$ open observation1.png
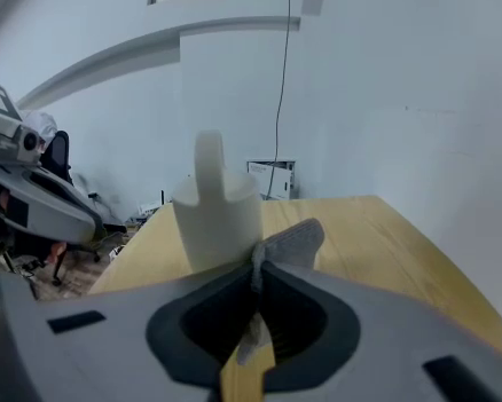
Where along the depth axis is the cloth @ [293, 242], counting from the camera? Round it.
about 0.12 m
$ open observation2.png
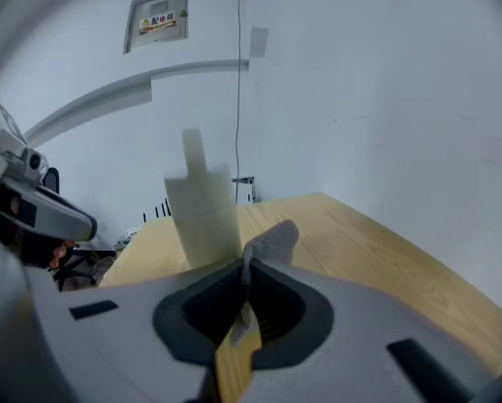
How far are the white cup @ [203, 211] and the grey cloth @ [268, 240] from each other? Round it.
about 0.06 m
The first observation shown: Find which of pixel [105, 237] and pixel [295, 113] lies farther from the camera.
pixel [105, 237]
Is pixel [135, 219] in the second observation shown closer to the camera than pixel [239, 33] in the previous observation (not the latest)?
no
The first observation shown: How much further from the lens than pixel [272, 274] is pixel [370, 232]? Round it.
about 0.22 m
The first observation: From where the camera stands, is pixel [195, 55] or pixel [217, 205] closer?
pixel [217, 205]
